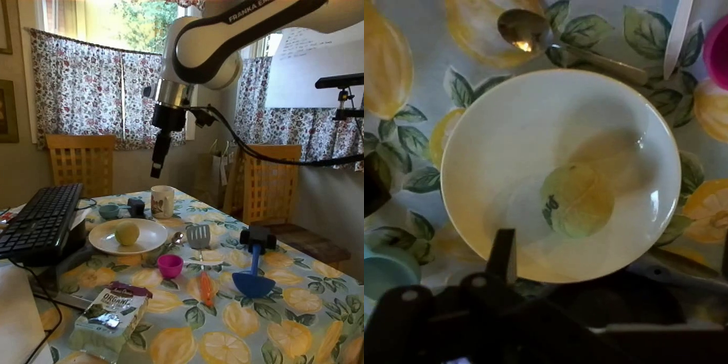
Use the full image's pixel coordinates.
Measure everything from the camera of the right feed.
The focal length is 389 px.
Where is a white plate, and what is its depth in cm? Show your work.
Pixel: (504, 127)
Edges: (458, 122), (664, 227)
Apparent span = √((664 - 458)² + (227 - 122)²) = 231 px
True span ≈ 21.1 cm
Depth = focal length · true span / apparent span = 389 · 21.1 / 231 = 35.5 cm
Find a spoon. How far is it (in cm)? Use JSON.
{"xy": [524, 30], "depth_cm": 29.7}
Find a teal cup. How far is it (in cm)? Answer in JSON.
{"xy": [384, 275], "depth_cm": 40.9}
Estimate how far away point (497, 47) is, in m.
0.318
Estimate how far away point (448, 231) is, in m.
0.411
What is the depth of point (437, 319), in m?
0.110
